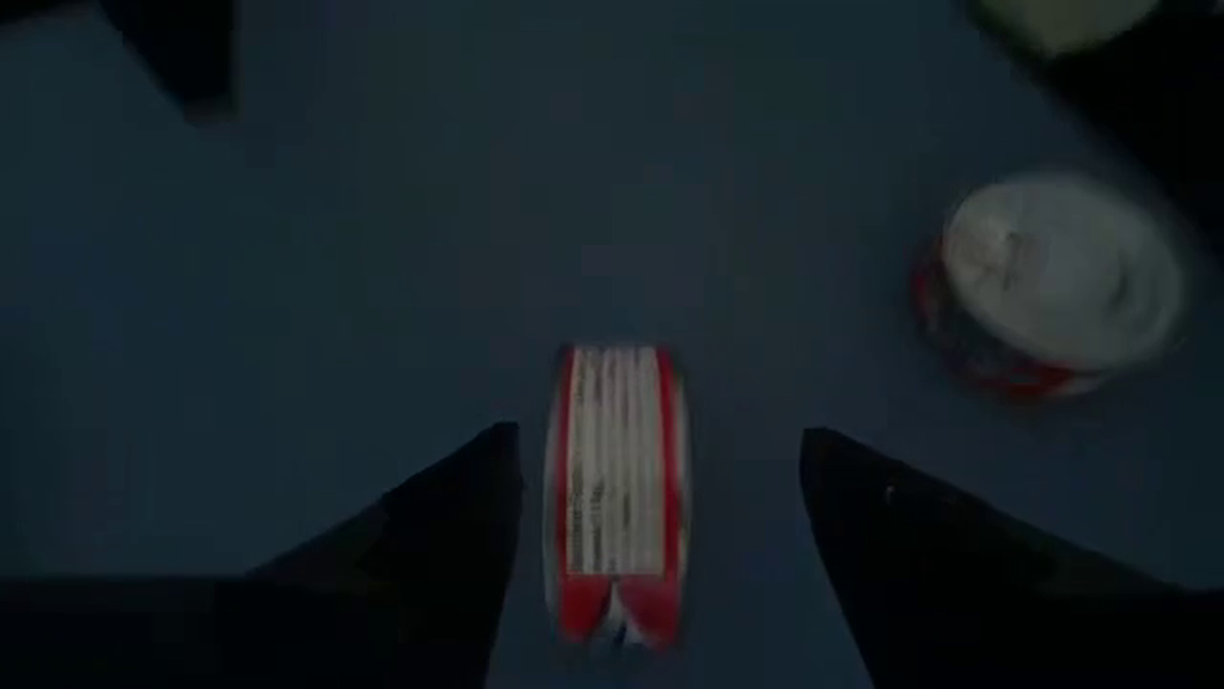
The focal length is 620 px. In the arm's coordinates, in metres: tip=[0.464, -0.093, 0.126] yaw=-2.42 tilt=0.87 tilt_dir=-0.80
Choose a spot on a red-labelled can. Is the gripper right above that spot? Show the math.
Red-labelled can: pixel (616, 487)
Spot straight below the gripper: (672, 513)
Gap right in the picture: about -0.013 m
Gap up in the picture: about 0.006 m
Picture right, in the arm's axes = (cos(yaw), sin(yaw)) = (cos(-2.42), sin(-2.42)) = (-0.751, -0.661)
Picture up, in the arm's axes = (-sin(yaw), cos(yaw)) = (0.661, -0.751)
Move = gap right * picture right + gap up * picture up = -0.013 * (-0.751, -0.661) + 0.006 * (0.661, -0.751) = (0.014, 0.004) m
New position = tip + move = (0.464, -0.093) + (0.014, 0.004) = (0.478, -0.089) m
Length of the move = sqrt(0.014^2 + 0.004^2) = 0.015 m
Lined up (within 0.02 m)? 0.015 < 0.02, so yes
